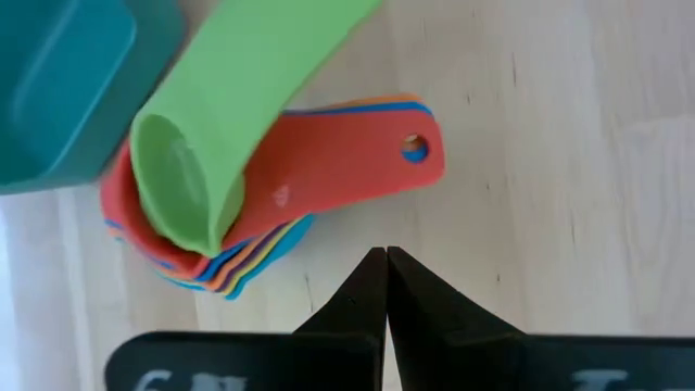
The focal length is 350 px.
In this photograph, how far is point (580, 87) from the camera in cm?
17.3

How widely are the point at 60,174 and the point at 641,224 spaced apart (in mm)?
308

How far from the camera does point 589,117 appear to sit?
173 millimetres

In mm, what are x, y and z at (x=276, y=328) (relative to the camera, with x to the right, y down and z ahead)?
(-43, 76, 205)

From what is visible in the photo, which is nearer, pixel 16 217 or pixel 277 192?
pixel 277 192

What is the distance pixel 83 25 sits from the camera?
22.8 centimetres

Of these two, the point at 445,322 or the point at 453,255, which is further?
the point at 453,255

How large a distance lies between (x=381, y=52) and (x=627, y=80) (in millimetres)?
122

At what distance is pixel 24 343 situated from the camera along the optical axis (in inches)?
9.49

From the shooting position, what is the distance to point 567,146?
175 millimetres

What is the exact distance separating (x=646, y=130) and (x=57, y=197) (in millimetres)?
350

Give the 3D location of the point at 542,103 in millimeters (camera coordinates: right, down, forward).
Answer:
(97, -48, 177)

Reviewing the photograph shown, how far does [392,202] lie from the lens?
7.57 inches

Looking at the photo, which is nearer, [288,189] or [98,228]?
[288,189]

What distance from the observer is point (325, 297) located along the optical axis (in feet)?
0.66

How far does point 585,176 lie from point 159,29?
0.24 m

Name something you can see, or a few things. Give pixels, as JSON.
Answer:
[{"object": "green cup", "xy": [205, 151]}]

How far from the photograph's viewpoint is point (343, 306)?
0.221 ft
